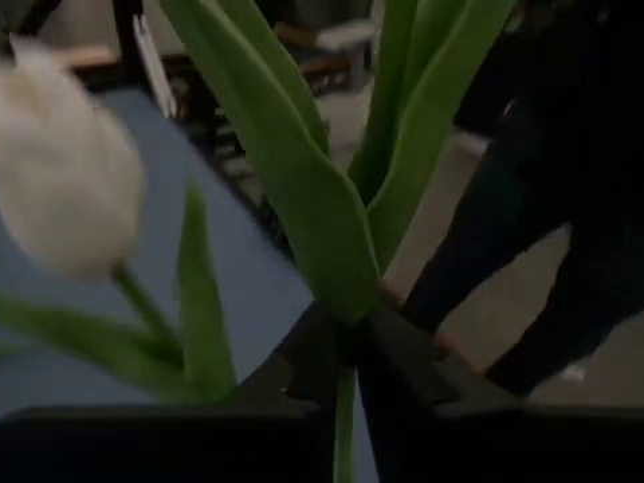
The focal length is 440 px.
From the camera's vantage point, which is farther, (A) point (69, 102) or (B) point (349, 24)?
(B) point (349, 24)

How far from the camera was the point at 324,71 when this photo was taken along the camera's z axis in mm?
1611

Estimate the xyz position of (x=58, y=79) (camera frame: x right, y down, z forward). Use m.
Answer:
(-0.058, -0.036, 0.094)

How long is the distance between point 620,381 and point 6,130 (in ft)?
5.502

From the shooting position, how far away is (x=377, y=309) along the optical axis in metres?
0.098

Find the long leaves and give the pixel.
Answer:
[282, 175]

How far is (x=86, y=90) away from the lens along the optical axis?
2.237 feet

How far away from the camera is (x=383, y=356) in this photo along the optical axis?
0.261ft

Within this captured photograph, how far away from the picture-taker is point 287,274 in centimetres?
46.6

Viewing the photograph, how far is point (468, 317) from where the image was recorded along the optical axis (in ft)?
4.852

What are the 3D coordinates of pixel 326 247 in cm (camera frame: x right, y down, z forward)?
(0.1, 0.1, 9.3)

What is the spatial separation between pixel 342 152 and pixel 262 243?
6.301 ft

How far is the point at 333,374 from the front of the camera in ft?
0.225

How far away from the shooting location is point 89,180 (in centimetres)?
9.2

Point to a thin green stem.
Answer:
[342, 401]

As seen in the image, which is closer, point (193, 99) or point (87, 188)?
point (87, 188)

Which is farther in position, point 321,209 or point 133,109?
point 133,109

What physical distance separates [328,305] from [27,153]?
0.070m

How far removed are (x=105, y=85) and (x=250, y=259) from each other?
44.9 centimetres
